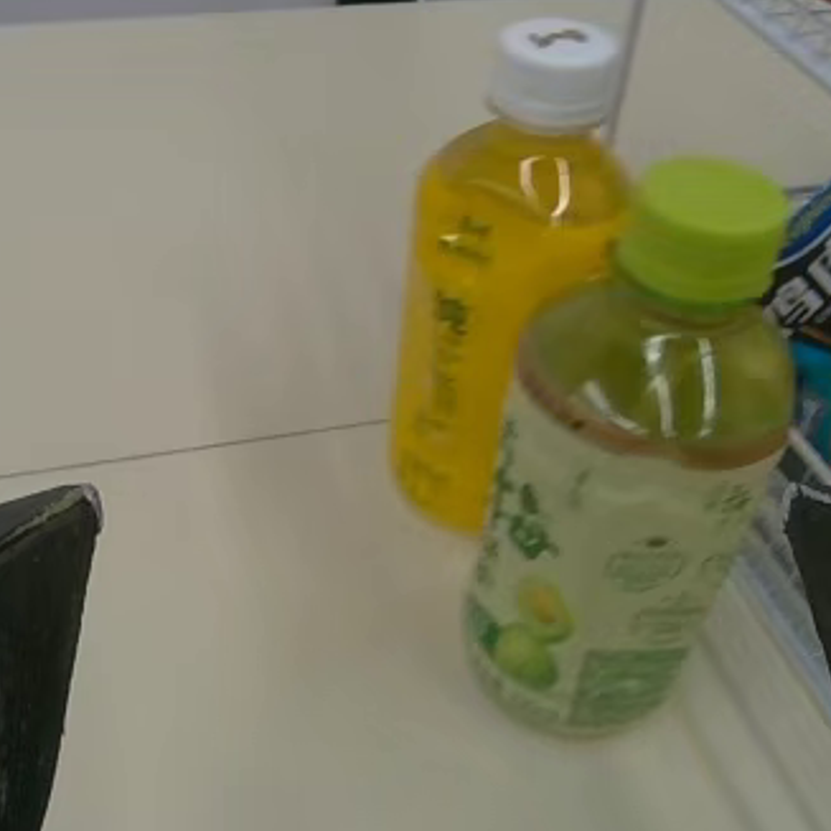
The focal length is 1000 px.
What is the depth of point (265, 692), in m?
0.28
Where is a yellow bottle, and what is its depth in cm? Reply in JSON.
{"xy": [499, 293], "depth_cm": 26.4}
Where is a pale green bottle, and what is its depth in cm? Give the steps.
Position in the image: (636, 468)
Opposite edges: (503, 418), (769, 474)
Apparent span = √((769 - 503)² + (474 - 418)²) = 272 px
Real span ≈ 5.8 cm
Depth = focal length × real span / apparent span = 1000 × 5.8 / 272 = 21.3 cm
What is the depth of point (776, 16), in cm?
27.2
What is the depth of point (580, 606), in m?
0.24
